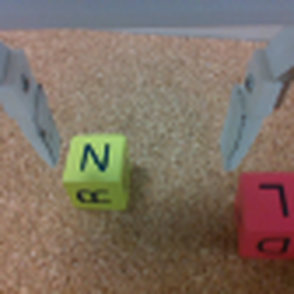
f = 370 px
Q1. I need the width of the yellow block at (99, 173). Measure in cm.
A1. 3.7

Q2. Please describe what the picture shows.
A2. The picture shows a yellow-green cube and a red cube on a speckled brown surface, with two grey gripper fingers extending into view from either side.

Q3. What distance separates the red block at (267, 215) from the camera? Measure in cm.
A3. 19.5

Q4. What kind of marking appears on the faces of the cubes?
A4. The faces of the cubes are marked with dark letters.

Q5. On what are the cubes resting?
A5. The cubes are resting on a brown, speckled surface that resembles cork.

